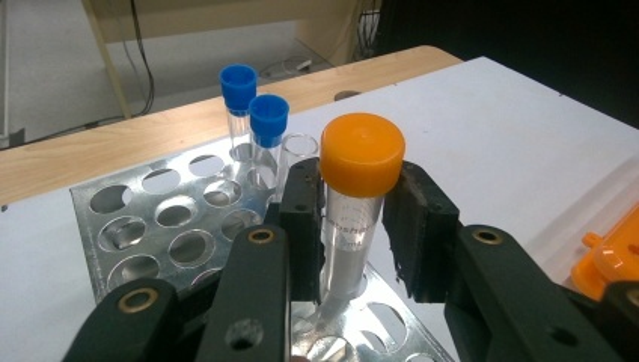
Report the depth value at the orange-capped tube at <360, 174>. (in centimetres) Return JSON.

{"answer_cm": 8.4}

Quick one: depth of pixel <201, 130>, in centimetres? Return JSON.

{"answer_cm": 34.8}

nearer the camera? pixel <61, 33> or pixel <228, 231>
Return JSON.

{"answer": "pixel <228, 231>"}

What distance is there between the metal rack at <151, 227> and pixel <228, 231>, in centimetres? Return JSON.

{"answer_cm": 3.4}

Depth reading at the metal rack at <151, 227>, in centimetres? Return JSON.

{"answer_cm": 14.5}

